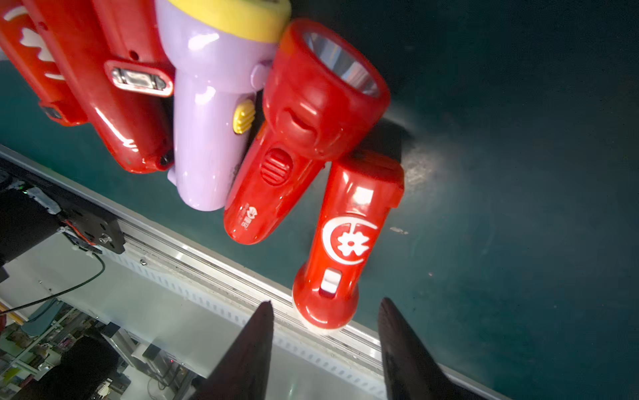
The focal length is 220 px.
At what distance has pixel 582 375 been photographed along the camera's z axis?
170 millimetres

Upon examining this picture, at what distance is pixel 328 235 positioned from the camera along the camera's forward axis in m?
0.120

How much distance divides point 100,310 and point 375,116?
2.488 ft

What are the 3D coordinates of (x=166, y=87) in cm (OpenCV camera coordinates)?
(-6.9, -4.5, 10.3)

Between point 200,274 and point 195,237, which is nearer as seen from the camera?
point 195,237

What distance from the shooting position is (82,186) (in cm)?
24.2

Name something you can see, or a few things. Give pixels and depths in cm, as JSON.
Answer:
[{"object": "red plastic moon-emblem flashlight", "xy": [349, 235], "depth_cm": 11.5}]

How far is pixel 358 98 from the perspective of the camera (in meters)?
0.074

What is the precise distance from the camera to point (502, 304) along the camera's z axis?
15.6 centimetres

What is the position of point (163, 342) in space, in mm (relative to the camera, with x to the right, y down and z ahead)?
(-354, 319, 513)

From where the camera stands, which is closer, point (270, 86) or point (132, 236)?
point (270, 86)

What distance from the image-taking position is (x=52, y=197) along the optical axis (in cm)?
25.6

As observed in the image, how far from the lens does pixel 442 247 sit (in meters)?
0.146

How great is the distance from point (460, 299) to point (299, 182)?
150 millimetres

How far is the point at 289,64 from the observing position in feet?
0.243

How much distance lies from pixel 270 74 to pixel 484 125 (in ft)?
0.321

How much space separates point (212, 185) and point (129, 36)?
0.069 m

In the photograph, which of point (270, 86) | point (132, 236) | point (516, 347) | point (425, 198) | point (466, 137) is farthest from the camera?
point (132, 236)
